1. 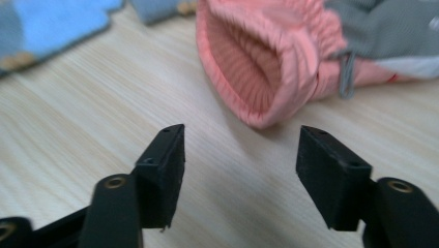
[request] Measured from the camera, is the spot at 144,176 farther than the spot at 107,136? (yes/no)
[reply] No.
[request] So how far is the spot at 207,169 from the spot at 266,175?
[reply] About 34 millimetres.
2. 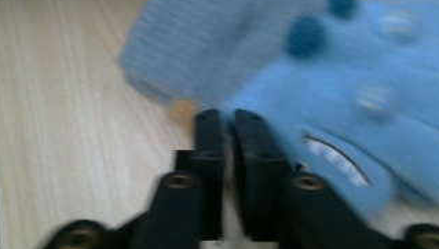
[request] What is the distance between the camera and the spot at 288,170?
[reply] About 71 millimetres.
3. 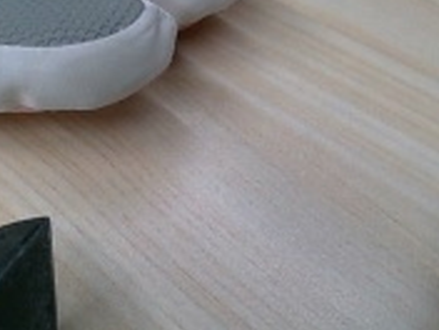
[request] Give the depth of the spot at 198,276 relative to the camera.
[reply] About 107 millimetres.
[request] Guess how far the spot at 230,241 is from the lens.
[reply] About 112 millimetres.
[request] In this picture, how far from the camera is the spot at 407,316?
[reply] About 103 millimetres.
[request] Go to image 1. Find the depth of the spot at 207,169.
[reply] About 129 millimetres.
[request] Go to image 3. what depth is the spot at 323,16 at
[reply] About 147 millimetres.
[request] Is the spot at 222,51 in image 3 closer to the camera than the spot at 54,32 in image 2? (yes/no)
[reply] Yes.
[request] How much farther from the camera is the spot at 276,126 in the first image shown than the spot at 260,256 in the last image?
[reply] 32 millimetres.
